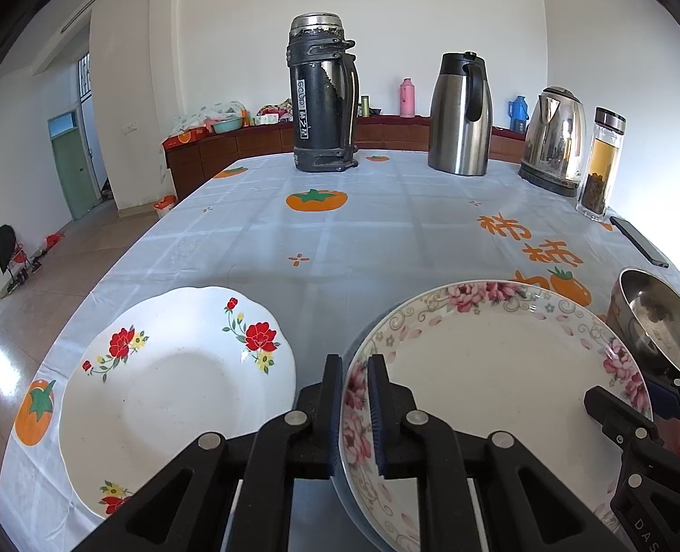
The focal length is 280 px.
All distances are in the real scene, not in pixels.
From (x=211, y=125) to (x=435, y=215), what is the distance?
2.49 metres

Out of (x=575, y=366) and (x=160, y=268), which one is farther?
(x=160, y=268)

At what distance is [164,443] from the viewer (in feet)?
0.40

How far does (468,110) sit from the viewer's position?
0.39 m

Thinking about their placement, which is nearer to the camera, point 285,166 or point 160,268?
point 160,268

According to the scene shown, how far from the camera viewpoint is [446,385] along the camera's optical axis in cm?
14.2

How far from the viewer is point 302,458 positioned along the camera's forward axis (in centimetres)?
6.0

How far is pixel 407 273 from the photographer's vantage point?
0.24m

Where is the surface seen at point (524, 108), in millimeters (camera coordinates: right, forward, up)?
(1631, 1796, 1545)

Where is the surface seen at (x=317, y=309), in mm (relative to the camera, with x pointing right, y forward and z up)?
(-17, 212, -25)

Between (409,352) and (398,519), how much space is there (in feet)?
0.32

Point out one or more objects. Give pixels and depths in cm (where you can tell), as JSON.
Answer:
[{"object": "red-flowered plate", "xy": [175, 387], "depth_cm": 15.5}, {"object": "kettle", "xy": [554, 140], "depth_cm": 42.2}, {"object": "black thermos", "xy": [323, 95], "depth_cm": 43.3}, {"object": "pink-flowered plate", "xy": [495, 359], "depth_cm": 15.0}, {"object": "glass tea bottle", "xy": [600, 163]}, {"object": "steel jug", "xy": [461, 117], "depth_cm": 43.1}]

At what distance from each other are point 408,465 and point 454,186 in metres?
0.46

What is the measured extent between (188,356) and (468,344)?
190mm

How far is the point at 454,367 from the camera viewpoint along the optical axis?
150 millimetres

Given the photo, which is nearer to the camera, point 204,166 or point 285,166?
point 285,166

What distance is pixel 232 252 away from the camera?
0.29 meters

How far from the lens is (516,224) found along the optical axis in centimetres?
31.9
